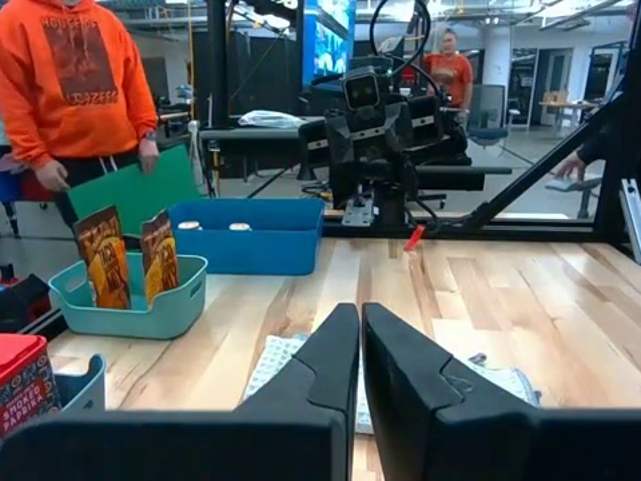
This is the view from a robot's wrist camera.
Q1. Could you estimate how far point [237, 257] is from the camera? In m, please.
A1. Roughly 0.610 metres from the viewpoint.

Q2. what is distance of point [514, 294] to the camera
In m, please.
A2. Around 0.541 metres.

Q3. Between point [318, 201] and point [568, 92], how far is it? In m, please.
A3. Roughly 4.619 metres in a straight line.

